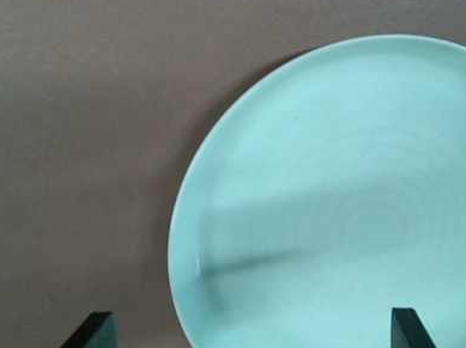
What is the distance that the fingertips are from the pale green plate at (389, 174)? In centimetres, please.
8.9 cm
